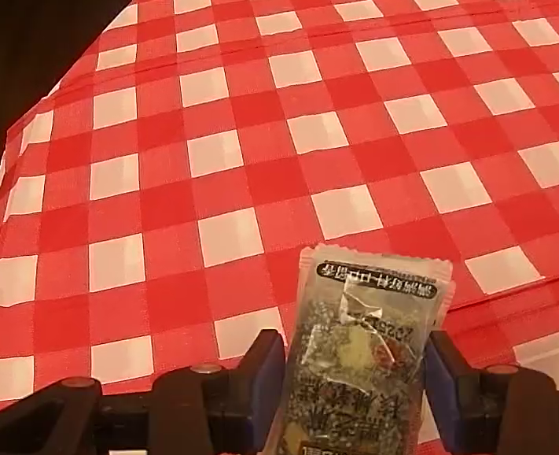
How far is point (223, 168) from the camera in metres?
0.299

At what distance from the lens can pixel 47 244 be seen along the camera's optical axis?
0.921ft

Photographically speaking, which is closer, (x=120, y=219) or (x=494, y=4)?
(x=120, y=219)

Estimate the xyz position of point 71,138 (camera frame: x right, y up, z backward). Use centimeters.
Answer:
(-12.3, 5.0, -32.8)

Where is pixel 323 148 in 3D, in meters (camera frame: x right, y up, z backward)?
(0.022, 0.041, -0.300)

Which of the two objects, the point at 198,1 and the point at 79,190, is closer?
the point at 79,190

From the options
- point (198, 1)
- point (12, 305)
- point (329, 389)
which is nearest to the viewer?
point (329, 389)

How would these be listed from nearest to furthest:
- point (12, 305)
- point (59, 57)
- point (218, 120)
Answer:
point (12, 305) < point (218, 120) < point (59, 57)

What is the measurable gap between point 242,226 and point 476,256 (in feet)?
0.354

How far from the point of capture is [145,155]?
31.2cm

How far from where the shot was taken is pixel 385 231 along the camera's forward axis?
0.263 m

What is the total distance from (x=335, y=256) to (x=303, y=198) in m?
0.119

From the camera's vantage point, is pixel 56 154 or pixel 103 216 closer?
pixel 103 216

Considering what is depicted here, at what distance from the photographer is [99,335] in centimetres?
24.5

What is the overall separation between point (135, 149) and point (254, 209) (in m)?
0.084

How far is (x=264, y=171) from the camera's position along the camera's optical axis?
294 mm

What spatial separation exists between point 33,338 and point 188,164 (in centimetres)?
12.0

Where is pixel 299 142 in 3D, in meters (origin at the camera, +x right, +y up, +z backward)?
(0.010, 0.044, -0.305)

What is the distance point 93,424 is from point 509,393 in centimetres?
6.9

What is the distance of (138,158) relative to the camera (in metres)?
0.311

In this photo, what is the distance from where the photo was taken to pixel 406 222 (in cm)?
26.6

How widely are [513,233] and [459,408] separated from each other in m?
0.175

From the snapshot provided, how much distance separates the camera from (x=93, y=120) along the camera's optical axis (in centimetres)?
33.6
